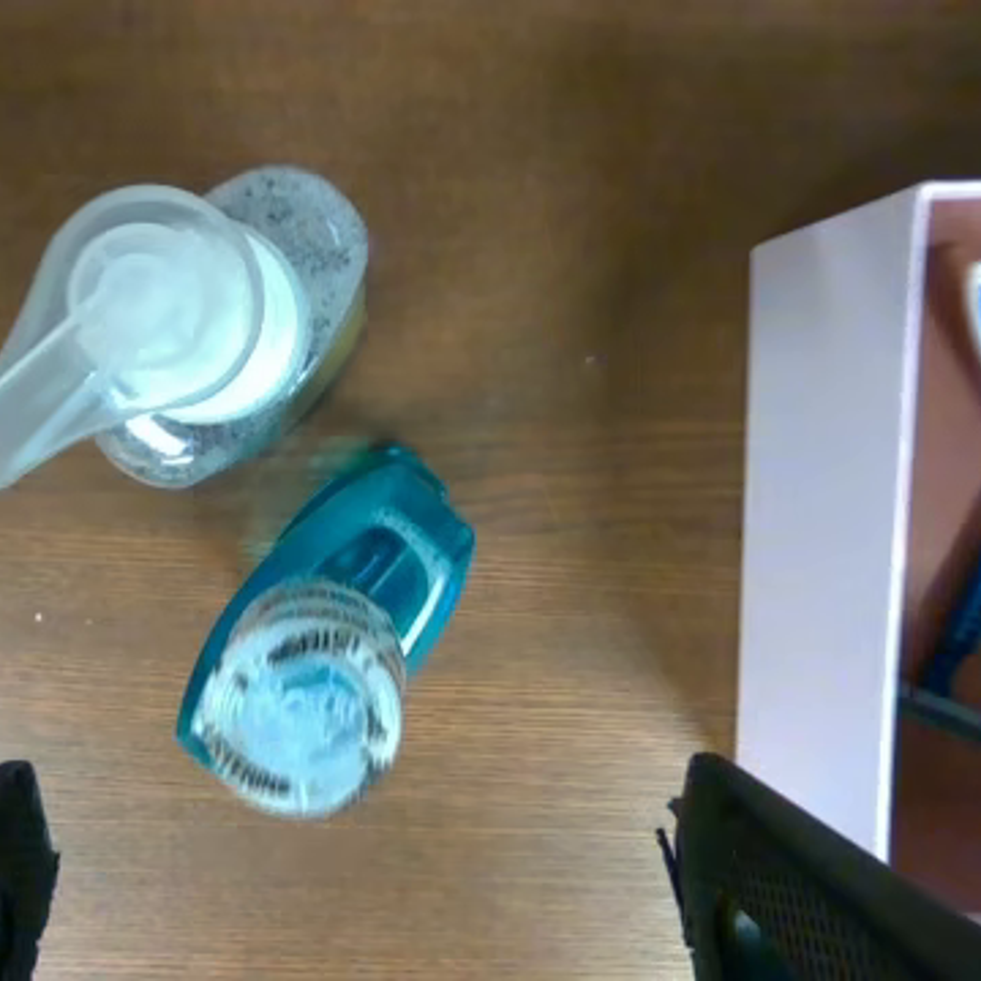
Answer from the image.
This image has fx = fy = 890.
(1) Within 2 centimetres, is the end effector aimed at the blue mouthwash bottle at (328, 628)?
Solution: Yes
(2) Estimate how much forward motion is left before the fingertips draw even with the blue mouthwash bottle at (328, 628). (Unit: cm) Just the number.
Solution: 4.3
